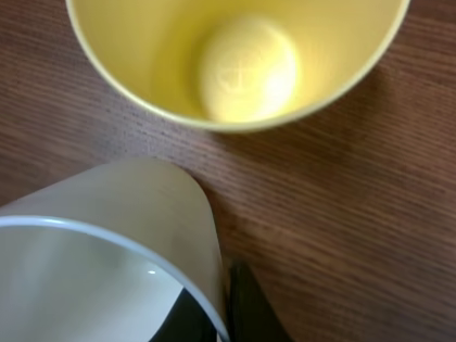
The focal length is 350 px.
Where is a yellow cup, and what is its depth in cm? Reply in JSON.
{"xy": [231, 38], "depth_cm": 15.6}
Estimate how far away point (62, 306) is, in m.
0.12
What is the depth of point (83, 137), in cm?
16.3
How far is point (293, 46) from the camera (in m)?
0.15
